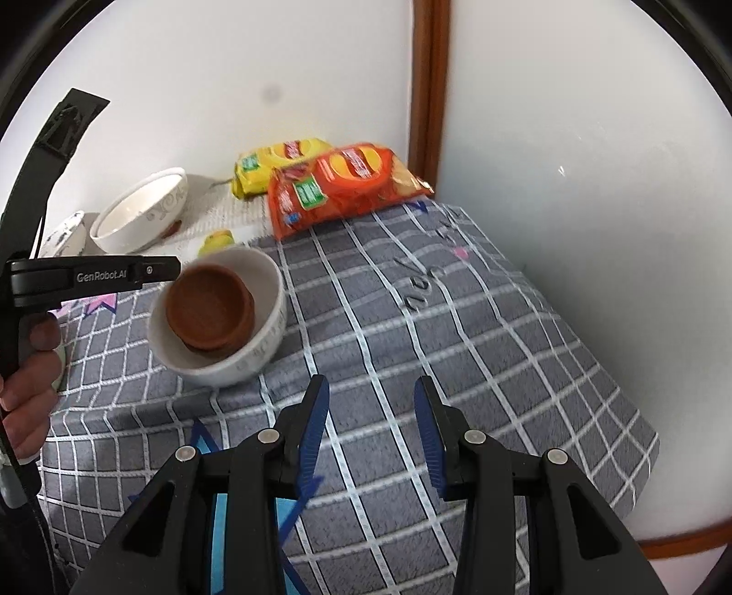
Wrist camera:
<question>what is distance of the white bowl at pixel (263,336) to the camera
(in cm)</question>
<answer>From the lens, the white bowl at pixel (263,336) is about 17.6 cm away.</answer>
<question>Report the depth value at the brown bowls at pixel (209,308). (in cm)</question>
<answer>The distance from the camera to the brown bowls at pixel (209,308) is 20.6 cm.</answer>
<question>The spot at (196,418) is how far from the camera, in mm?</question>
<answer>Looking through the camera, the spot at (196,418) is about 186 mm away.</answer>
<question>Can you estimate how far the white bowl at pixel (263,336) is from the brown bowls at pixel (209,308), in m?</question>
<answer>The 3D distance between the brown bowls at pixel (209,308) and the white bowl at pixel (263,336) comes to 0.072 m.</answer>
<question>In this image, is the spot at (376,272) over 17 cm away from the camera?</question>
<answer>Yes.</answer>
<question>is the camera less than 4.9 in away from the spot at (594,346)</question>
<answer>No.</answer>
